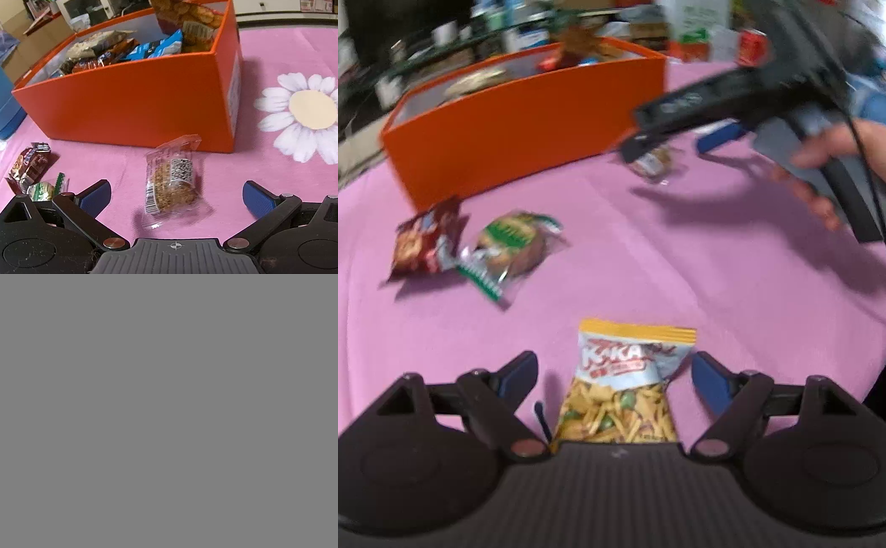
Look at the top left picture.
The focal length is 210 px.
Depth estimate for the orange box at (131,105), please. Tell me briefly. -> The orange box at (131,105) is at a depth of 18.4 centimeters.
what depth is the pink tablecloth at (287,182) at
Tell me briefly. -> The range from the camera to the pink tablecloth at (287,182) is 15.5 centimeters.
In terms of distance to the camera, which is greater: pixel (296,121) or pixel (49,7)? Tell me briefly. -> Looking at pixel (296,121) and pixel (49,7), the one further back is pixel (49,7).
What depth does the camera see pixel (284,91) at? Tell me briefly. -> From the lens, pixel (284,91) is about 22.2 centimeters away.
